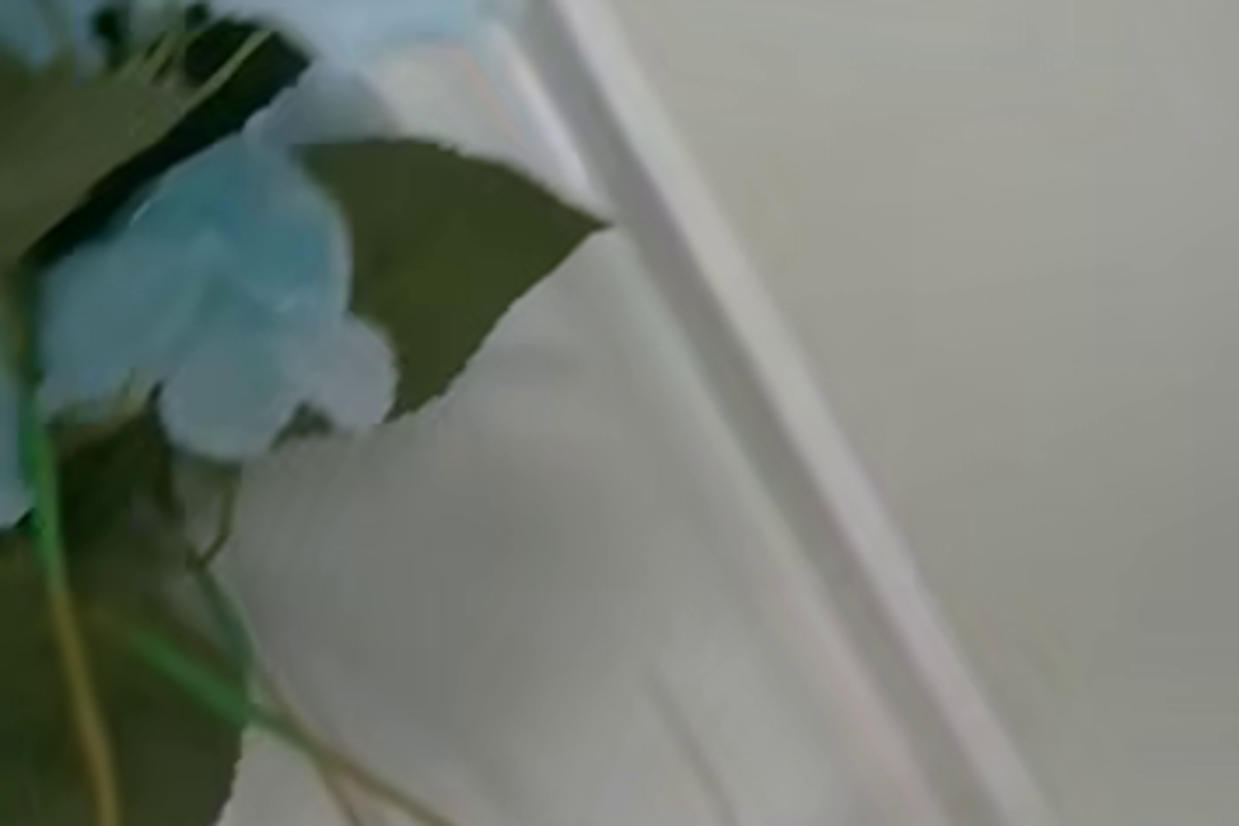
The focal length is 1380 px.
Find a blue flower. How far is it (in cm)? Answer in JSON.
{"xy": [232, 292], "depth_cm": 24.1}
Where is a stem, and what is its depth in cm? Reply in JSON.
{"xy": [82, 705], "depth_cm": 31.7}
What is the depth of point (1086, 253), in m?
0.411
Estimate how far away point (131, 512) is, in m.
0.321
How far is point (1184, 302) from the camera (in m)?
0.414
